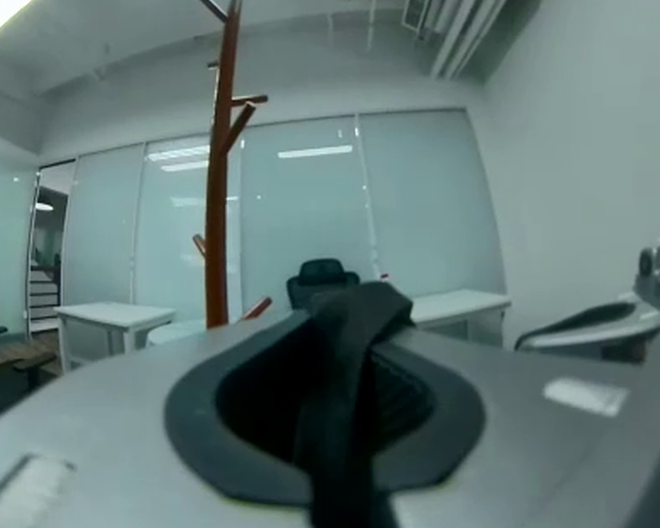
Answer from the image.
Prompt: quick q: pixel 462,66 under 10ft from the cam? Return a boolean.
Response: True

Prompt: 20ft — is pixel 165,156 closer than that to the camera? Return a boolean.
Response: True

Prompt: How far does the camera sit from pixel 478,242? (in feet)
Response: 6.9

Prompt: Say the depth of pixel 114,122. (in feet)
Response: 6.7

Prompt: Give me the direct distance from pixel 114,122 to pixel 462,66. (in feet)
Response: 12.9

